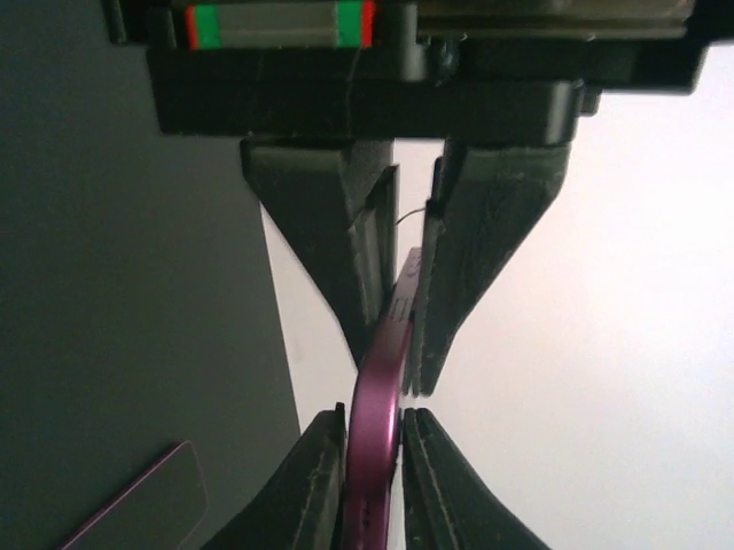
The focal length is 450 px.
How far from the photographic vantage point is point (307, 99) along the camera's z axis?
70mm

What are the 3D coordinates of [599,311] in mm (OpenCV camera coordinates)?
(283, 41, 533)

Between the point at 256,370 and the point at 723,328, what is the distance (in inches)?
21.30

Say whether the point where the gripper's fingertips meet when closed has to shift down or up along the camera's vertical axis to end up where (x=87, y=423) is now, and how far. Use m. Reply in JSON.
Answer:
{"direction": "down", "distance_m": 0.067}

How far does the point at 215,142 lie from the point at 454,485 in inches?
20.89

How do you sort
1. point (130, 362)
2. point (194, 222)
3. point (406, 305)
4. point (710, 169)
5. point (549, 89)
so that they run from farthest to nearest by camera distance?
point (710, 169) → point (194, 222) → point (130, 362) → point (406, 305) → point (549, 89)

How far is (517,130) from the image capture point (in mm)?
67

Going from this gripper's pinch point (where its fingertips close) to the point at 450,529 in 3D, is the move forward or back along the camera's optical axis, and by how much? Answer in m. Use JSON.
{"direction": "back", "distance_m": 0.036}

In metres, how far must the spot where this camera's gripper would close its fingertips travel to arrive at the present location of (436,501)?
0.030

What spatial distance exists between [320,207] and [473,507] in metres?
0.054

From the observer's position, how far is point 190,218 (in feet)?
1.491

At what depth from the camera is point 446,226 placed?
0.081 metres

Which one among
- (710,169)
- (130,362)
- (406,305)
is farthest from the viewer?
(710,169)

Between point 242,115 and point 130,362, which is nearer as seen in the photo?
point 242,115

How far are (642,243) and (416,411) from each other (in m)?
0.530

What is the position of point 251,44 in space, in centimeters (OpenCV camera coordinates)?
(-1.7, -3.5, 6.7)

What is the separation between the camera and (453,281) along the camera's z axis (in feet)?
0.297

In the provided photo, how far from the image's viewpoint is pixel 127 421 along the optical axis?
335 mm

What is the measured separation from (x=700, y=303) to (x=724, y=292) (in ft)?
0.086

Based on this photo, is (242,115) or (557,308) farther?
(557,308)

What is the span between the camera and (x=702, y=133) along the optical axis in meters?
0.491

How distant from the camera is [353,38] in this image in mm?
64

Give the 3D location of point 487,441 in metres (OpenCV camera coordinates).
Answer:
(0.163, 0.214, 0.578)

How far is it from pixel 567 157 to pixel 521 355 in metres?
0.530

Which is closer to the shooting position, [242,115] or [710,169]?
[242,115]

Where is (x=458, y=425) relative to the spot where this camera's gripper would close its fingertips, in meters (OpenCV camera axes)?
(0.123, 0.162, 0.490)

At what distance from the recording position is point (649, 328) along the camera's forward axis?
0.522 m
